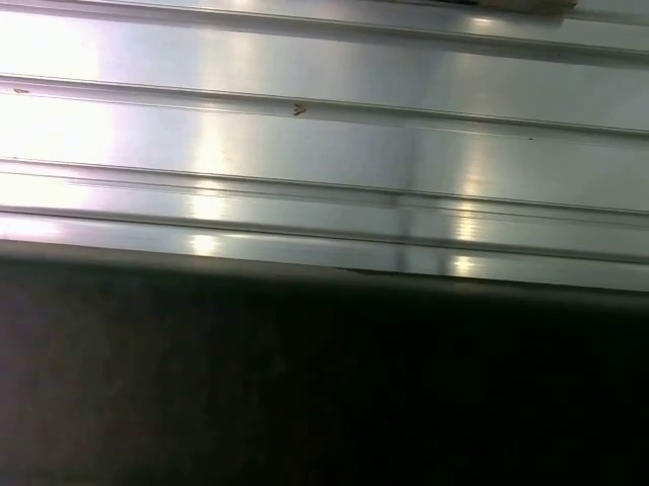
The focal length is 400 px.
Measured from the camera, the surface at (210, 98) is 19.5 cm away.
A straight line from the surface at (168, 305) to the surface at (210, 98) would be 10.2 cm long.
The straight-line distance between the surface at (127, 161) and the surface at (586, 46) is 23.3 cm.
